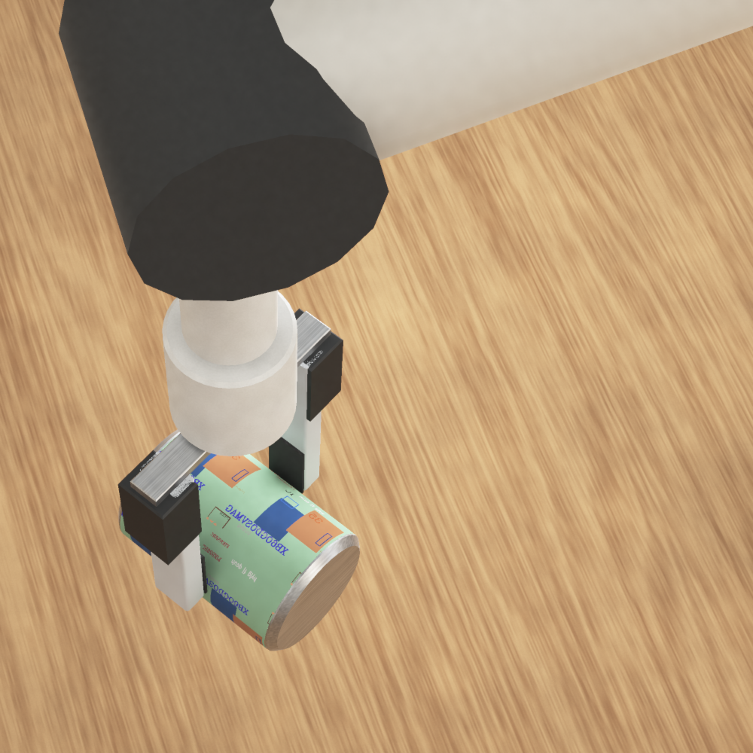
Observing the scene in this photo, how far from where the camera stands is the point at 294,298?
141.5 cm

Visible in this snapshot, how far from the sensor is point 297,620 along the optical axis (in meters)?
0.970

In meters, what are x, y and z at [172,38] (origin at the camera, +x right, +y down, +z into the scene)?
(-0.071, -0.117, 0.656)

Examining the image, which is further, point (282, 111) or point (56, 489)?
point (56, 489)

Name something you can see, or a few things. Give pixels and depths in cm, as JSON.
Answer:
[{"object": "can", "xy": [266, 550], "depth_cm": 95.3}]

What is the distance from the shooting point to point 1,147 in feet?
4.839

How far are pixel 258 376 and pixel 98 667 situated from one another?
510mm

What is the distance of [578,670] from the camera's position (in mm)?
1275

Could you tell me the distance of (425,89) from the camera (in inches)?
26.28

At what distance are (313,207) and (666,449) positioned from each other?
2.406 feet

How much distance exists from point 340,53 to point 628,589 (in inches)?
28.34

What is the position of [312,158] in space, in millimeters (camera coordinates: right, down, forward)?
(-22, -75, 650)

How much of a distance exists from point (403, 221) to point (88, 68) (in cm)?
78.5

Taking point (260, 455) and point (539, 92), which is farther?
point (260, 455)

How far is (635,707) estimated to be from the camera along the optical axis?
4.146 feet

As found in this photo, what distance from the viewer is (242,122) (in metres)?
0.636

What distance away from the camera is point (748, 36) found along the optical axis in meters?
1.560

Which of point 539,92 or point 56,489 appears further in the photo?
point 56,489
